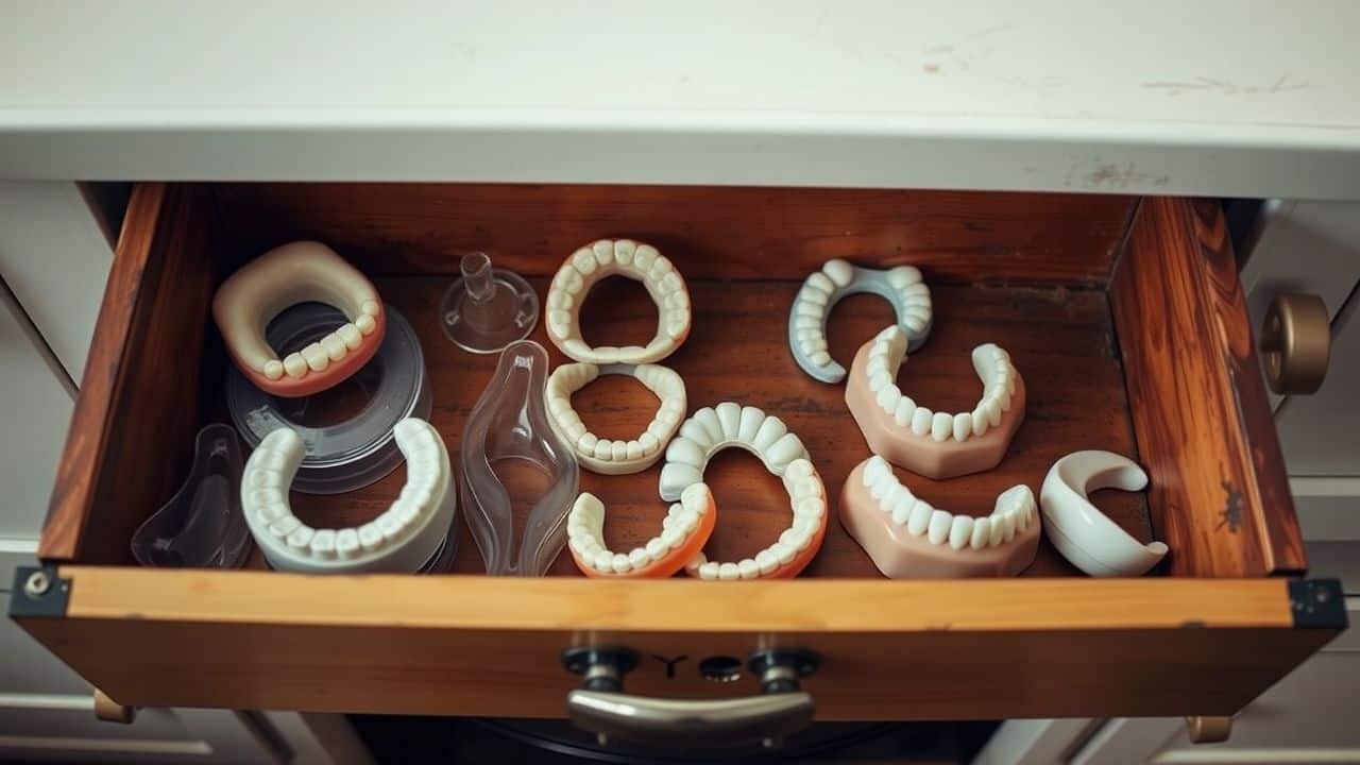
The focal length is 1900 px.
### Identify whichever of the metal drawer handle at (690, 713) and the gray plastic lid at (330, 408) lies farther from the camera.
Of the metal drawer handle at (690, 713) and the gray plastic lid at (330, 408), the one farther from the camera is the gray plastic lid.

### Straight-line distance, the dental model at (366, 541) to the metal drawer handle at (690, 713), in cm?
From the dental model at (366, 541) to the metal drawer handle at (690, 713) it is 11.8 cm.

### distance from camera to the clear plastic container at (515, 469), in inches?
The camera sees the clear plastic container at (515, 469) at a depth of 25.8 in.

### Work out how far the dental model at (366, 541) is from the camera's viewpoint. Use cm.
The z-distance from the camera to the dental model at (366, 541) is 58.9 cm.

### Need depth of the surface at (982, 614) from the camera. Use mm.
The surface at (982, 614) lies at roughly 543 mm from the camera.

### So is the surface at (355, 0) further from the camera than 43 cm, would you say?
Yes.

